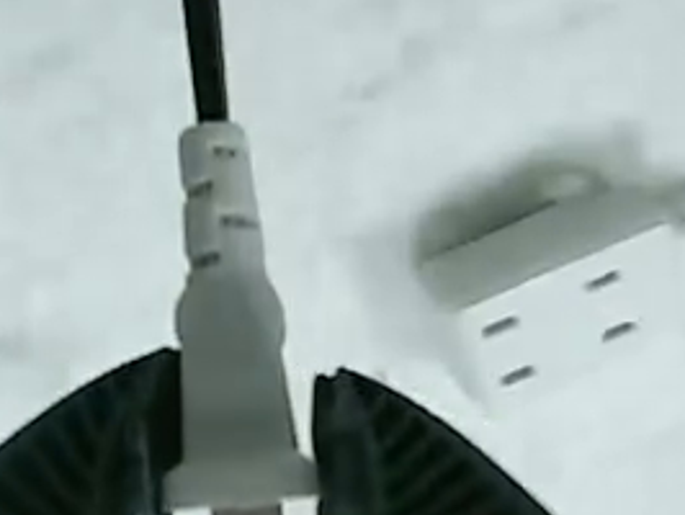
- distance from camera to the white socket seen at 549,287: 22.1 centimetres
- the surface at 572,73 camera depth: 23.1 centimetres
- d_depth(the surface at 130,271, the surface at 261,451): 10.0 centimetres
